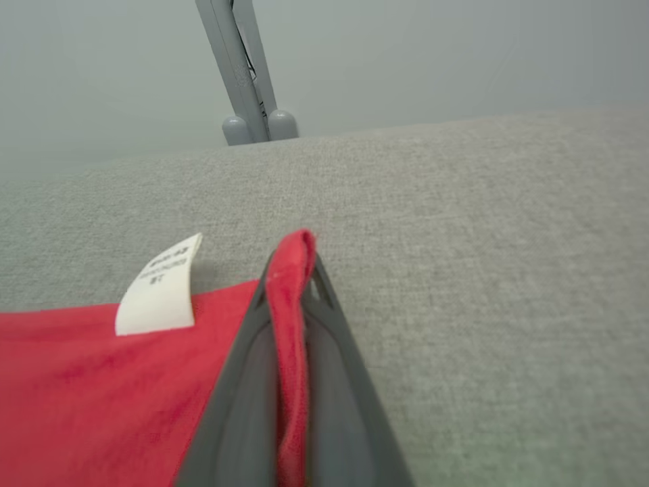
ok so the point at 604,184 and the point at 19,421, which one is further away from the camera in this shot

The point at 604,184.

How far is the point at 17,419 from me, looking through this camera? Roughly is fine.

78 mm.

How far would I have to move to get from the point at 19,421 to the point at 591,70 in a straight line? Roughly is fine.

554 mm.

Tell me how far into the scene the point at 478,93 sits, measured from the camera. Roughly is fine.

422 mm.

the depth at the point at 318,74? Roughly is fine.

416 mm.

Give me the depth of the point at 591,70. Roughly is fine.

389 mm.

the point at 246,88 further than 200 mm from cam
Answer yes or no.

Yes.

